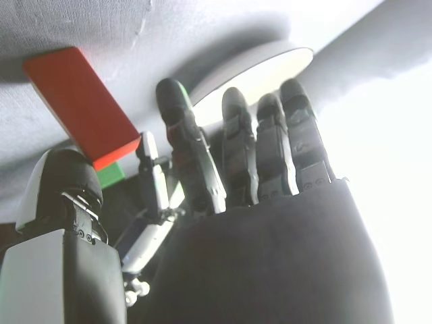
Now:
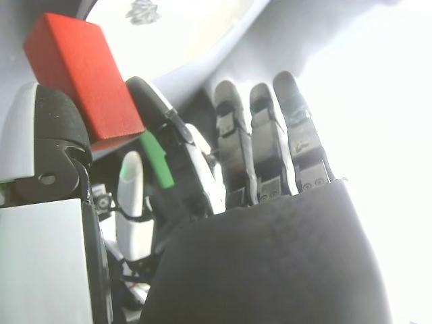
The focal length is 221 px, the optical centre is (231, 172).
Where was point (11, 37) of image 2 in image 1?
[152, 94]
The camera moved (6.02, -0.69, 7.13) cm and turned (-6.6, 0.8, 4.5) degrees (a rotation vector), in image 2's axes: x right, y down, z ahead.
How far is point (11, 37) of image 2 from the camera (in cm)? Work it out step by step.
Match in image 1: (152, 94)
Lens distortion: too large to triangulate
Depth ≈ 14.7 cm
